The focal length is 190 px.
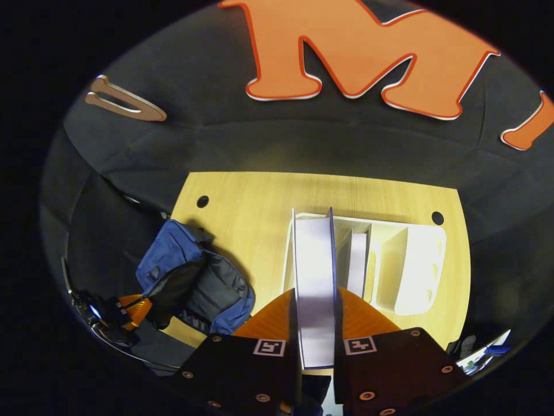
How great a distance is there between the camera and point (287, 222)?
56.2 cm

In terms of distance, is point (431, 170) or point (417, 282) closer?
point (417, 282)

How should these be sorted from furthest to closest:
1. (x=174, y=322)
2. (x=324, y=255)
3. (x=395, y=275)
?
1. (x=174, y=322)
2. (x=395, y=275)
3. (x=324, y=255)

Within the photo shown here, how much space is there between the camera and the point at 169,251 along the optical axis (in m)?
0.48

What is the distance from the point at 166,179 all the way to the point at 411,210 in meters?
0.97

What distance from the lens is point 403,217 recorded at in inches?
19.36

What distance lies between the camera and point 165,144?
0.46m

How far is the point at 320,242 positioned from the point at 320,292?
0.137ft

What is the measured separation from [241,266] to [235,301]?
0.398 feet

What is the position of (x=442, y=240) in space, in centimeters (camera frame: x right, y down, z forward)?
(35.3, 7.9, 27.8)

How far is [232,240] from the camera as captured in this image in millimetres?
572

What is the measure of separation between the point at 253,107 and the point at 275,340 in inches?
14.37

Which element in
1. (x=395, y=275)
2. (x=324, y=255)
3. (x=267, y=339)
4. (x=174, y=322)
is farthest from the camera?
(x=174, y=322)

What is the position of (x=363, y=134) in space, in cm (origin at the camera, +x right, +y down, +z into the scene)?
(17.0, -17.5, 32.5)

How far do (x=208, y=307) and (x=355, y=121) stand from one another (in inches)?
25.99

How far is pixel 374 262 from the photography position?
1.470ft

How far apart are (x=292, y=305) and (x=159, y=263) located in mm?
539

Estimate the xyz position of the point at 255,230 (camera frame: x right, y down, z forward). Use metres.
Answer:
(-0.066, 0.077, 0.570)

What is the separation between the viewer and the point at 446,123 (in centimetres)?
19.4

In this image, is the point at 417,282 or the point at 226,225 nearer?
the point at 417,282

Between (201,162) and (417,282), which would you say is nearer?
(417,282)

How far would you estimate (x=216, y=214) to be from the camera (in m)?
0.62

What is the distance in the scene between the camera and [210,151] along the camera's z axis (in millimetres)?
517
